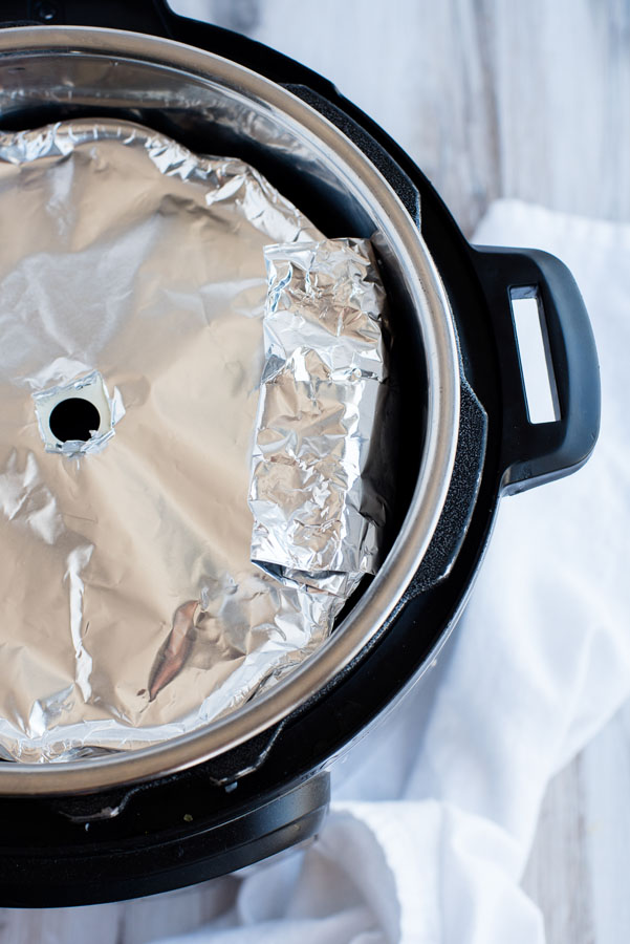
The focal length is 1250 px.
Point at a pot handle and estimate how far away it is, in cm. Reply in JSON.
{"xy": [561, 362], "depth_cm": 40.5}
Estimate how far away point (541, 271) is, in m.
0.405
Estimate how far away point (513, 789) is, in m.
0.509
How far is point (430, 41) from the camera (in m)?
0.584
